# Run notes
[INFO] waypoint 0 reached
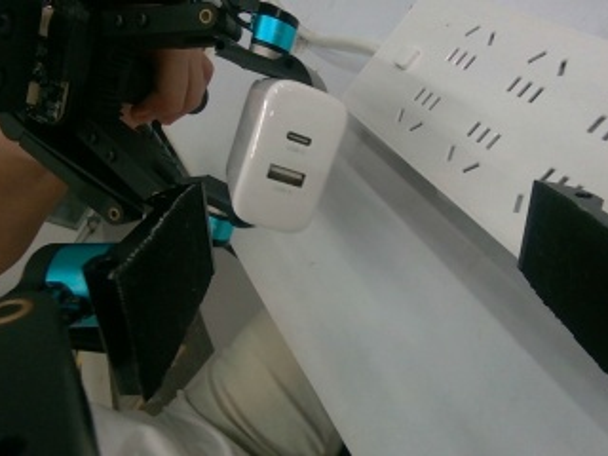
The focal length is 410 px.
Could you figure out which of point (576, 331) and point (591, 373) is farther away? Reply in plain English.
It's point (591, 373).
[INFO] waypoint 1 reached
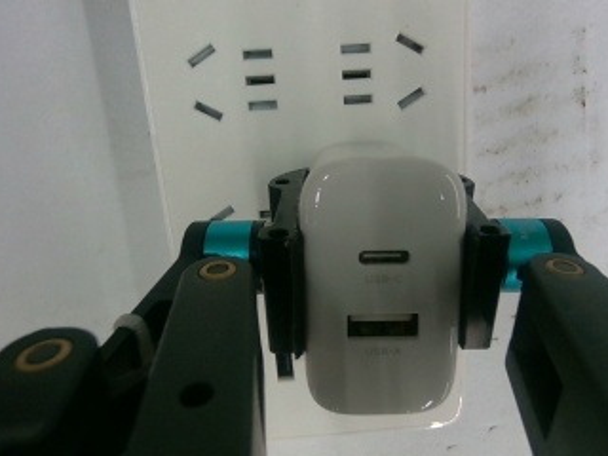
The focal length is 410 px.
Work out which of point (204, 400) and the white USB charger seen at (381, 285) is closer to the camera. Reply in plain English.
Point (204, 400), I think.
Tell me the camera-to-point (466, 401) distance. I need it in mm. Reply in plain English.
Close to 164 mm.
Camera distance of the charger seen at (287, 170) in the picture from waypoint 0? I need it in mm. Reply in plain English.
Its depth is about 134 mm.
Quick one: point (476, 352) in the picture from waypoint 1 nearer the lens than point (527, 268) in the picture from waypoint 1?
No
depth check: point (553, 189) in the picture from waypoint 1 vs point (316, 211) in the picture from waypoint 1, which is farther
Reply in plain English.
That's point (553, 189) in the picture from waypoint 1.
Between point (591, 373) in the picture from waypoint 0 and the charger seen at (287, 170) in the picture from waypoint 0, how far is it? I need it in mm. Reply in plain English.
Best guess: 133 mm.
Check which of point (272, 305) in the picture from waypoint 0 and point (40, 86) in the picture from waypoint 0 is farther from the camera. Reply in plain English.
Farther: point (272, 305) in the picture from waypoint 0
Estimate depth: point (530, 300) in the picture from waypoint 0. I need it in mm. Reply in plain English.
Maybe 167 mm.
